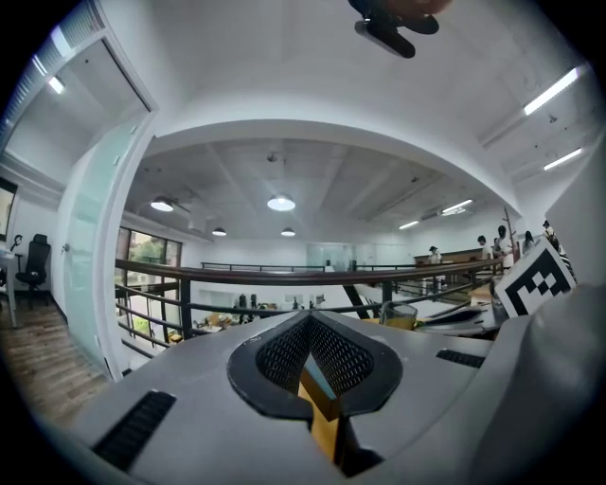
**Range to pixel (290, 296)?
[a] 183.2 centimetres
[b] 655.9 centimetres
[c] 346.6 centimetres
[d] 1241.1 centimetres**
b

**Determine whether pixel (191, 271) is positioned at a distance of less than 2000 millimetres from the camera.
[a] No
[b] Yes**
b

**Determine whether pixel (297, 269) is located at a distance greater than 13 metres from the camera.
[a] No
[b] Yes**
a

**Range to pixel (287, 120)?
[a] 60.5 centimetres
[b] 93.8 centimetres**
b

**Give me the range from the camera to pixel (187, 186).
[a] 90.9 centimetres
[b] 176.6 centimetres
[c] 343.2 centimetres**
c

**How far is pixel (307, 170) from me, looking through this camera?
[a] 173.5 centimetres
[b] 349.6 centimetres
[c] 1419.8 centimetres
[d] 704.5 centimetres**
b

